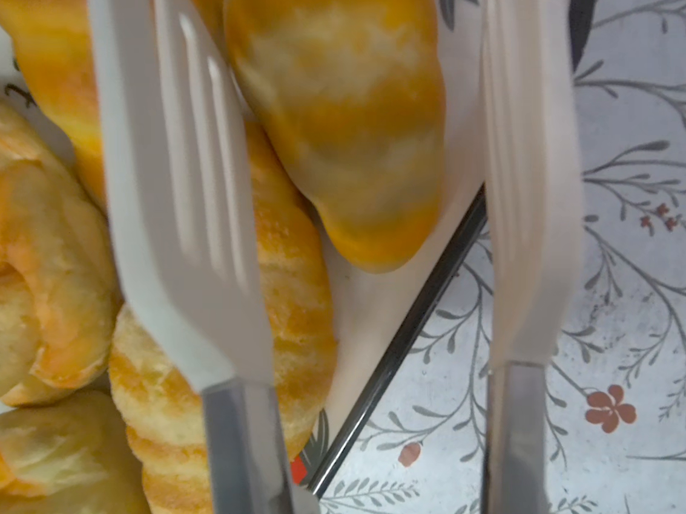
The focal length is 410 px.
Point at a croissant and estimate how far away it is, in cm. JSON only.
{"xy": [329, 25], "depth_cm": 10.3}
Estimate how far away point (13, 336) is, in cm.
11.7
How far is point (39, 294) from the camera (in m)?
0.112
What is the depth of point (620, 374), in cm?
15.4
